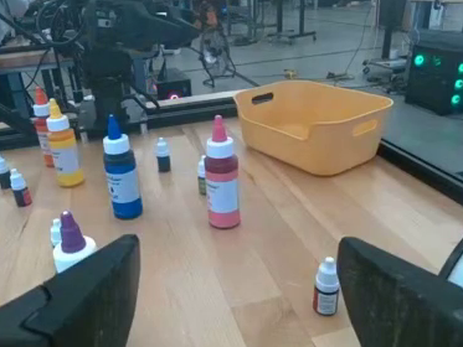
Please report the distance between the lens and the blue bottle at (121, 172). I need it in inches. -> 17.0 in from the camera.
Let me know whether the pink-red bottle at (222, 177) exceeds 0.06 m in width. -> no
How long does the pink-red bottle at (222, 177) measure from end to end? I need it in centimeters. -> 11.5 cm or so.
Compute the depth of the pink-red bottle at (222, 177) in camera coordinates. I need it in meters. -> 0.400 m or so.
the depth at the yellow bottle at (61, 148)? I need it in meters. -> Roughly 0.516 m.
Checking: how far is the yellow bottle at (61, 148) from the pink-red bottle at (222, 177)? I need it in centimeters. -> Best guess: 23.5 cm.
